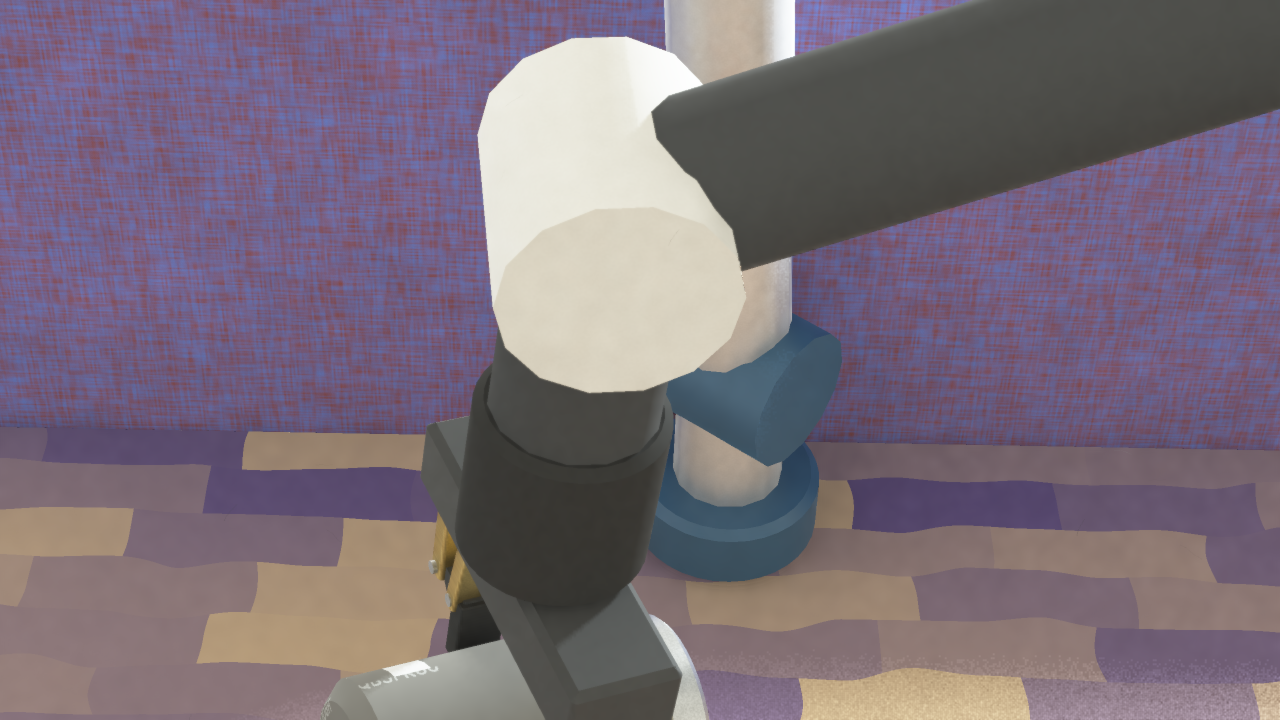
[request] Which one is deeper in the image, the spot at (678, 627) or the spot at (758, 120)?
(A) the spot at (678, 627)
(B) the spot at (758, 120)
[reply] A
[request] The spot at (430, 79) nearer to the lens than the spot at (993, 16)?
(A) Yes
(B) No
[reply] B
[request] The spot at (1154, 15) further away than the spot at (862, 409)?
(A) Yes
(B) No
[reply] B
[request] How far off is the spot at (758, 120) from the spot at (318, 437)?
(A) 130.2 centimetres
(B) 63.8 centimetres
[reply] B
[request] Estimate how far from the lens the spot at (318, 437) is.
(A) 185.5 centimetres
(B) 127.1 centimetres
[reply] B
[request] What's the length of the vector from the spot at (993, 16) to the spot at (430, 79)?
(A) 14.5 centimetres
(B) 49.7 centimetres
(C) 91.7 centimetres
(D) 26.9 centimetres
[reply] B
